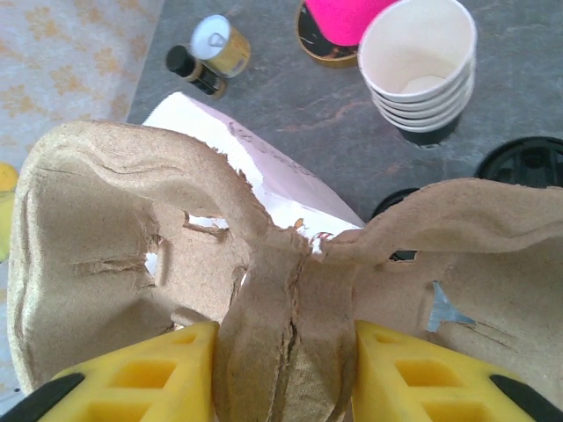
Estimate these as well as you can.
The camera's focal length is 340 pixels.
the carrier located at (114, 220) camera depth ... 11.9 cm
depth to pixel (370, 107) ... 46.7 cm
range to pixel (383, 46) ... 29.5 cm
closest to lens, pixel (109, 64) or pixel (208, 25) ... pixel (208, 25)
